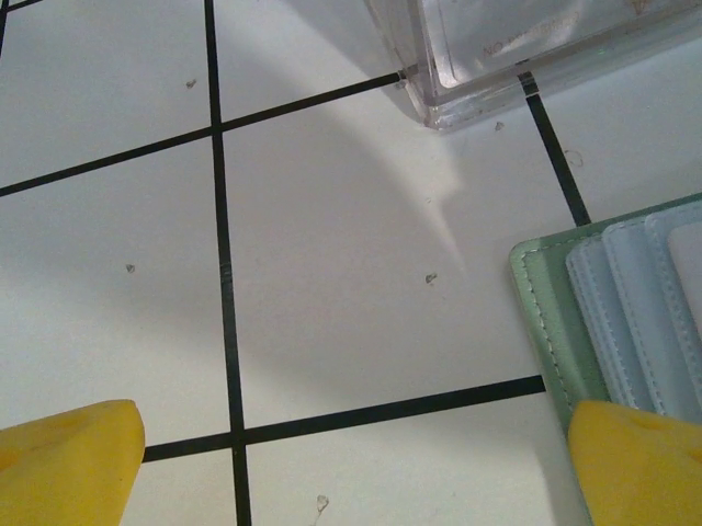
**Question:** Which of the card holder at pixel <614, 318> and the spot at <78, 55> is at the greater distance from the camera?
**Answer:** the spot at <78, 55>

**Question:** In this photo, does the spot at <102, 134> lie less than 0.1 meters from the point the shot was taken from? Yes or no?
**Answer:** no

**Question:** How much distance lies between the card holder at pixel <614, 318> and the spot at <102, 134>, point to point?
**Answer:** 0.174 meters

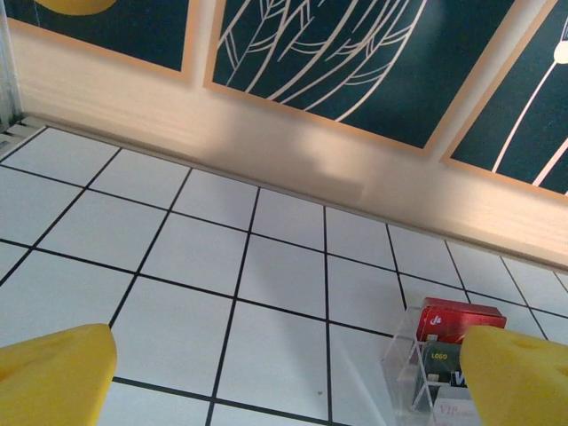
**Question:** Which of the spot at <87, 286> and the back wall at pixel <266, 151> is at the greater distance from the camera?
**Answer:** the back wall at pixel <266, 151>

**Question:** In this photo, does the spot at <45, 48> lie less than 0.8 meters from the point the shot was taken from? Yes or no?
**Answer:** yes

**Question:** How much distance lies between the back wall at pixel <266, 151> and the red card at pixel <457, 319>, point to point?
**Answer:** 0.330 meters

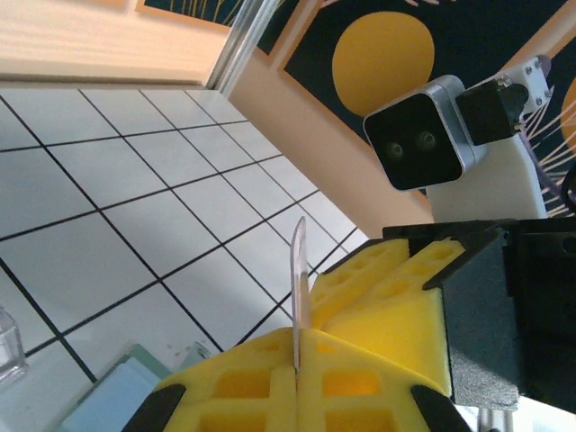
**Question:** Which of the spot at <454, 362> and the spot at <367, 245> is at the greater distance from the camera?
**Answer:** the spot at <367, 245>

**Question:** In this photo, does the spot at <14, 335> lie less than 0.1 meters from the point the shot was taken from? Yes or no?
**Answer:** no

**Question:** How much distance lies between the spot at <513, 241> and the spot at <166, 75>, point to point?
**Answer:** 0.658 meters

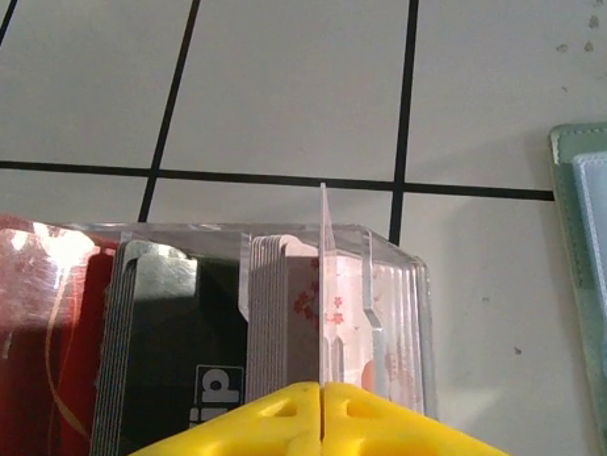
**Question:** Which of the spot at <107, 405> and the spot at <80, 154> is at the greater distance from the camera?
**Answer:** the spot at <80, 154>

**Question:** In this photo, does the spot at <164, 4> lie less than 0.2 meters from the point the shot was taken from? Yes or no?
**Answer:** no

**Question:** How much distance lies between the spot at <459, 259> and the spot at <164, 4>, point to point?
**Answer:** 0.178 meters

